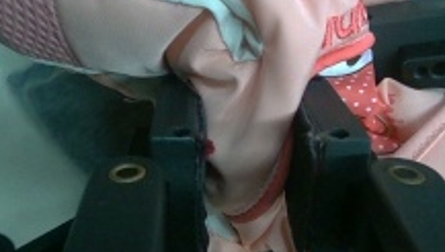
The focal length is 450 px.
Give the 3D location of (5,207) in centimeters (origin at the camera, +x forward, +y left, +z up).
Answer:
(15.2, 7.5, -2.8)

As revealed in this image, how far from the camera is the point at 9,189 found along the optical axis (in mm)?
154

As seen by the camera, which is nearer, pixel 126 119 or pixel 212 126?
pixel 212 126

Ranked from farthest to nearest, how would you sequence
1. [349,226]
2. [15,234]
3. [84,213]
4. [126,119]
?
1. [126,119]
2. [15,234]
3. [349,226]
4. [84,213]

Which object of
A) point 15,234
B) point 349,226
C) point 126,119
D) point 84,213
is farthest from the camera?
point 126,119

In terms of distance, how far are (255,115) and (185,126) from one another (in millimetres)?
15

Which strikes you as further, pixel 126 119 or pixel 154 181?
pixel 126 119

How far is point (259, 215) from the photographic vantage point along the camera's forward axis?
0.096 meters

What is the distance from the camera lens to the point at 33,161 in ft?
0.524

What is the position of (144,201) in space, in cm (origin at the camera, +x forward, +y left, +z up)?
(6.3, 1.1, -1.1)

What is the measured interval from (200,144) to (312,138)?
1.9 cm

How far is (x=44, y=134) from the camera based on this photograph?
0.164 meters

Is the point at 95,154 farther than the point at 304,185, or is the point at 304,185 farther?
the point at 95,154

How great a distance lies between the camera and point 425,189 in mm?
68

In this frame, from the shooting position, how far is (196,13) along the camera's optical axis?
0.078m

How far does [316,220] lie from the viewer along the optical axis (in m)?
0.080

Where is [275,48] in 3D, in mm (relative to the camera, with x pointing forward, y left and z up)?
(80, -9, 14)

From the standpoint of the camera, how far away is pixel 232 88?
0.085 m

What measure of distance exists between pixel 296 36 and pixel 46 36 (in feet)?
0.154

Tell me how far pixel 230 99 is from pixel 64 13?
3.5 centimetres

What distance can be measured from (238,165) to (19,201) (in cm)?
10.0

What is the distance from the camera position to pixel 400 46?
9.5 centimetres
